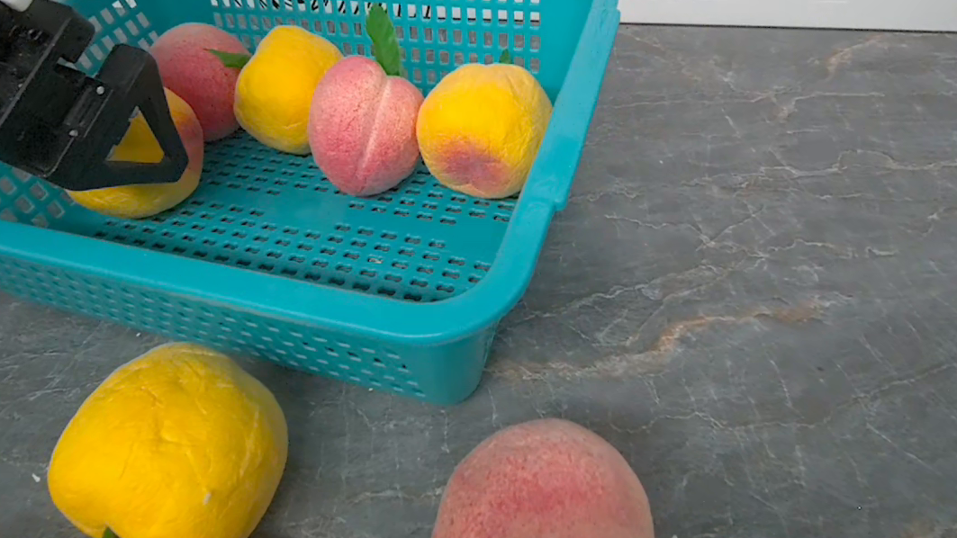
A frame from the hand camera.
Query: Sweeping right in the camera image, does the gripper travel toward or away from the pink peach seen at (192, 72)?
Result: away from
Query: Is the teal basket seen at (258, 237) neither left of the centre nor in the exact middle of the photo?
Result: no
